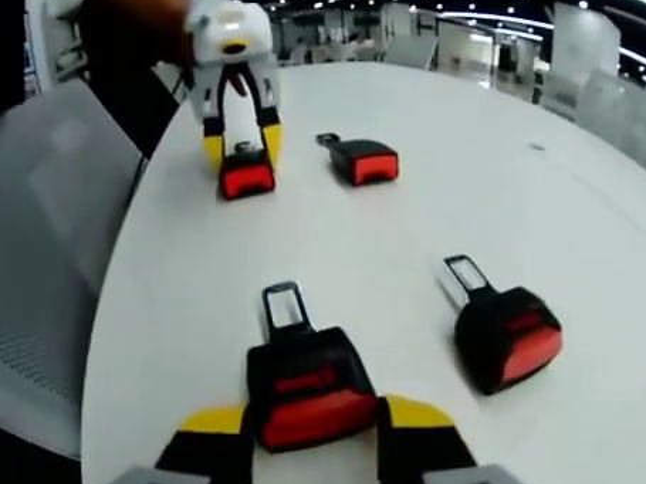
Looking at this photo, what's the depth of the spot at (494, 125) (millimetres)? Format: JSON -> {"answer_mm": 492}
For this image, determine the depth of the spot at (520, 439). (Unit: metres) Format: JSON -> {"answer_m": 0.10}
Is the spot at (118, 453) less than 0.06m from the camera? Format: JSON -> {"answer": false}
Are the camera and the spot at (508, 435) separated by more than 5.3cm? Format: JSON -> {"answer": true}
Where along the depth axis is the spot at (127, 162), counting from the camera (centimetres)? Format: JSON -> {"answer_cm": 36}
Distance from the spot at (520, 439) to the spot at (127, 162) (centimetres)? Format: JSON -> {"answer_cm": 50}
